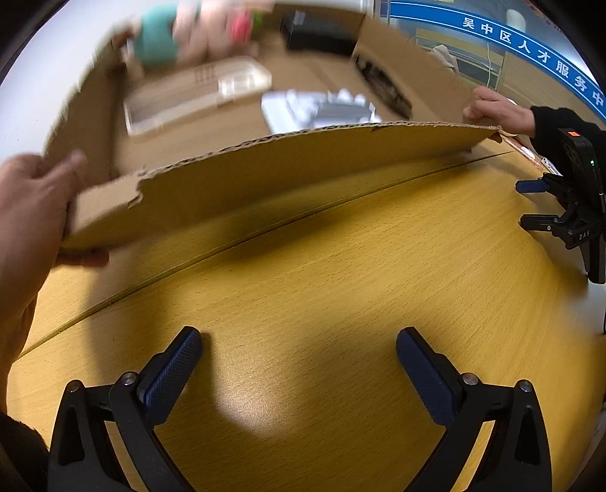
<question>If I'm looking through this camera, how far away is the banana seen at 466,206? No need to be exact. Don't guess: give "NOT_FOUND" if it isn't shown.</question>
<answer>NOT_FOUND</answer>
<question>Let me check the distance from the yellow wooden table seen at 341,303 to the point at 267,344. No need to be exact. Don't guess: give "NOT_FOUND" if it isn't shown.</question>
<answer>The yellow wooden table seen at 341,303 and the point at 267,344 are 0.05 m apart.</answer>
